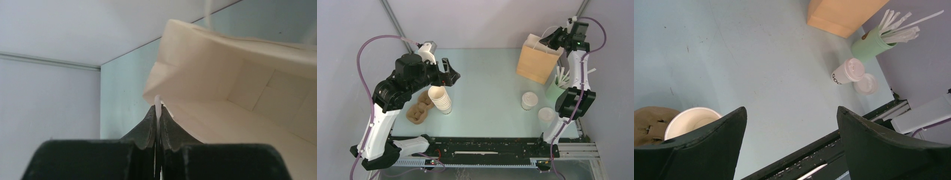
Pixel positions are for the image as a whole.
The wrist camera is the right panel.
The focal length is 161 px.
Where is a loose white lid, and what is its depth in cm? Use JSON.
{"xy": [866, 83], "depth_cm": 69.5}
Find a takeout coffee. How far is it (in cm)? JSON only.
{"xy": [848, 71], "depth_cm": 56.6}
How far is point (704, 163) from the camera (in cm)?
7.9
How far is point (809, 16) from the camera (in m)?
0.679
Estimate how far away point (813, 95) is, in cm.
62.9
